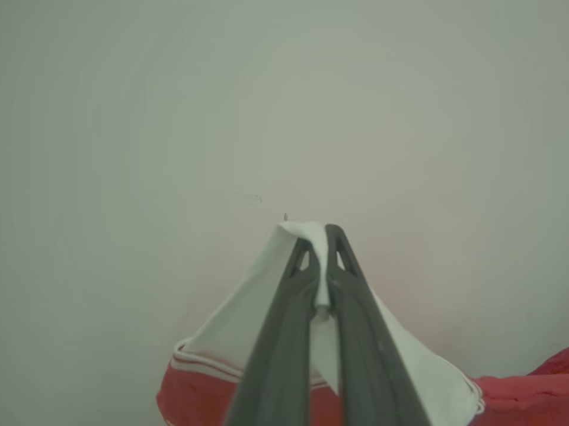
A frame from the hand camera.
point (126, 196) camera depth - 24.3 cm
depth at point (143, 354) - 27.8 cm
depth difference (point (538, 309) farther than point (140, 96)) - 19.0 cm
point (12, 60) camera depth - 20.5 cm
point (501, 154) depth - 32.7 cm
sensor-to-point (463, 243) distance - 34.3 cm
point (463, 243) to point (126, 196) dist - 36.7 cm
